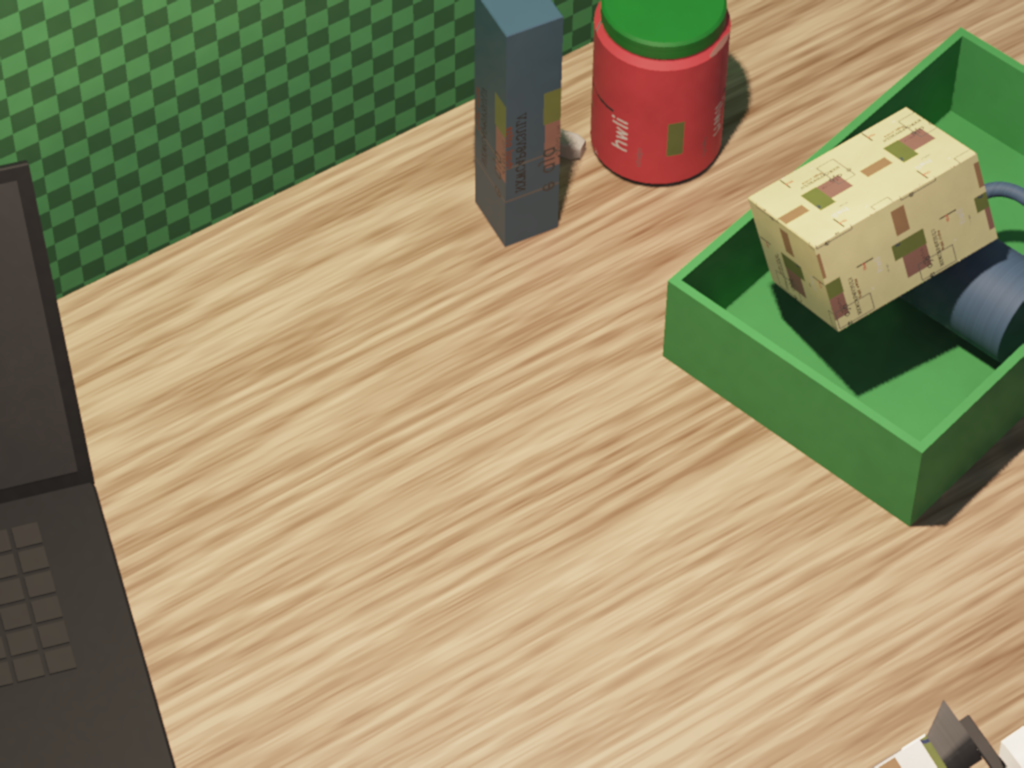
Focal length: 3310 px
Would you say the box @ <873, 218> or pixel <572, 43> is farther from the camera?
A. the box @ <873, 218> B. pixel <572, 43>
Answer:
B.
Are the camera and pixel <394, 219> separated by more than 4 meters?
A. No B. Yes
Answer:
A.
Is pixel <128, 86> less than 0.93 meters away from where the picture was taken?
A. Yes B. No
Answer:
B.
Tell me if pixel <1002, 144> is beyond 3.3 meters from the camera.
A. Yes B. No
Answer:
B.
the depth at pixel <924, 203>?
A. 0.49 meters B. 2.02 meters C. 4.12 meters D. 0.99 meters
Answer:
B.
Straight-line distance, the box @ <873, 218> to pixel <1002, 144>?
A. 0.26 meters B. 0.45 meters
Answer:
A.
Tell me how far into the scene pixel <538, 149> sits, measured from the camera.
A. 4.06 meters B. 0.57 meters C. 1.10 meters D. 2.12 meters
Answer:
D.
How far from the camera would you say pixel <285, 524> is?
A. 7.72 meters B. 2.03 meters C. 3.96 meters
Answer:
B.
